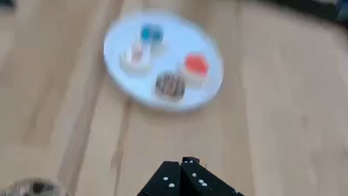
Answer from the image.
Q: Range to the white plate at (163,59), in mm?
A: About 452 millimeters
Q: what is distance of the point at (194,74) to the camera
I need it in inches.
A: About 17.2 inches
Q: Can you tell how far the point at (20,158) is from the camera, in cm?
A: About 29.8 centimeters
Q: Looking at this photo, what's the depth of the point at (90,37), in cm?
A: About 44.2 centimeters
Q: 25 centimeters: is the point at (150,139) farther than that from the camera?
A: Yes
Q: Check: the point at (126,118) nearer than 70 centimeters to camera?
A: Yes
